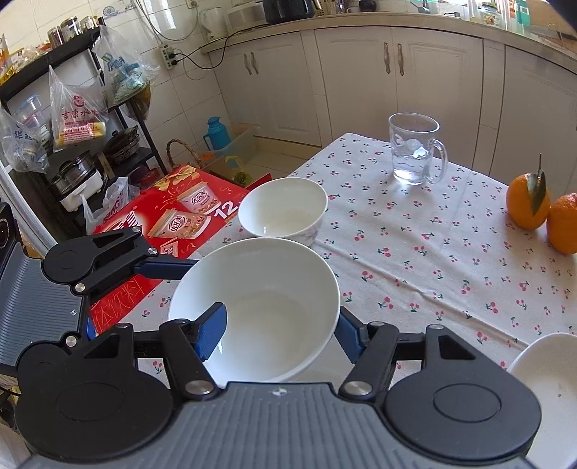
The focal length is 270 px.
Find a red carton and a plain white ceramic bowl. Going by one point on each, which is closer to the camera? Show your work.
Red carton: pixel (173, 228), depth ≈ 47.9 cm
Plain white ceramic bowl: pixel (287, 207), depth ≈ 36.4 cm
Comparison: 36.4 < 47.9
Closer: plain white ceramic bowl
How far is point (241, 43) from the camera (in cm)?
120.3
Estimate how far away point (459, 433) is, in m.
0.036
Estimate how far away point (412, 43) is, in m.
0.705
